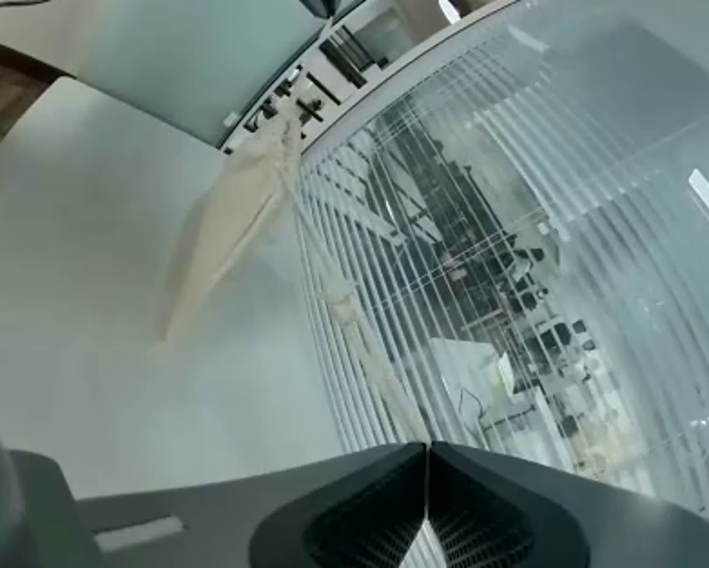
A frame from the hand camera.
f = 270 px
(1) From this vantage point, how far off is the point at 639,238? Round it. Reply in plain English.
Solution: 20 centimeters or so.
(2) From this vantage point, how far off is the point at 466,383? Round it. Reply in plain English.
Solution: 31 centimeters or so.
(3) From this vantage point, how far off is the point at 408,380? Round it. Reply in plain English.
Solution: 37 centimeters or so.
